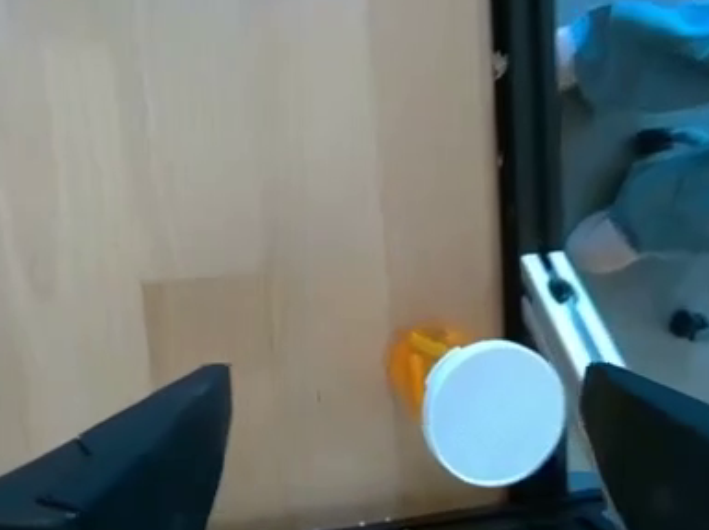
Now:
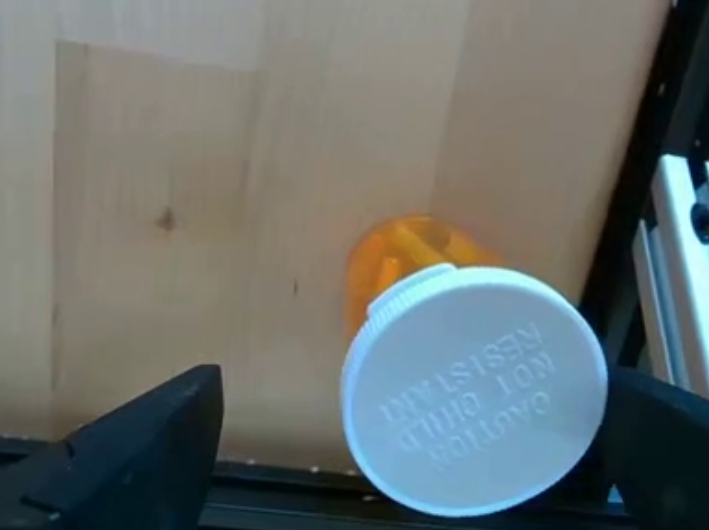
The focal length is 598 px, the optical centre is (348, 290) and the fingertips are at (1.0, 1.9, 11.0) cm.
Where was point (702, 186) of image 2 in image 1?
[550, 268]
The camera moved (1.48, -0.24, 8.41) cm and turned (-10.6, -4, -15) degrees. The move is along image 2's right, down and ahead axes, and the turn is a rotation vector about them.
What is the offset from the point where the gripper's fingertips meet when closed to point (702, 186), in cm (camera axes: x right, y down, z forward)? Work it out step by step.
Match in image 1: (550, 268)
Lens distortion: small
With the camera's turn undone = (550, 268) rotated by (10.6, 4, 15) degrees = (615, 216)
Shift in x = 615 - 702 = -87 px
Pixels from centre = 615 - 348 = 267 px
Depth = (focal length · move right - pixels from centre · move ahead) / shift = (598 · 1.48 - 267 · 8.41) / (-87) = (885.04 - 2245.47) / (-87) = -1360.43 / (-87) = 15.6 cm
Right of the camera = (x - centre x) · depth / focal length = (702 - 348) · 15.6 / 598 = 9.2 cm
Down from the camera = (y - centre y) · depth / focal length = (186 - 290) · 15.6 / 598 = -2.7 cm
From the fingertips = (right, down, depth) - fingertips = (9.2, -2.7, 15.6) - (1.0, 1.9, 11.0) = (8.2, -4.6, 4.6) cm
Would the fingertips close on that exact spot? no
